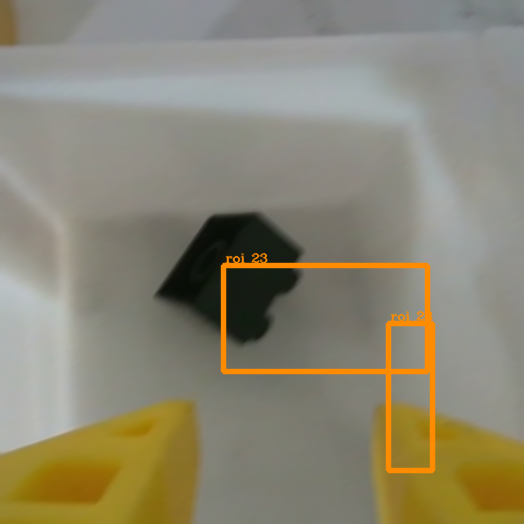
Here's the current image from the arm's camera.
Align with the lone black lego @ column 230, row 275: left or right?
Left.
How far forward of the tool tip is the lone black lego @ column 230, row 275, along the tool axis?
5.7 centimetres.
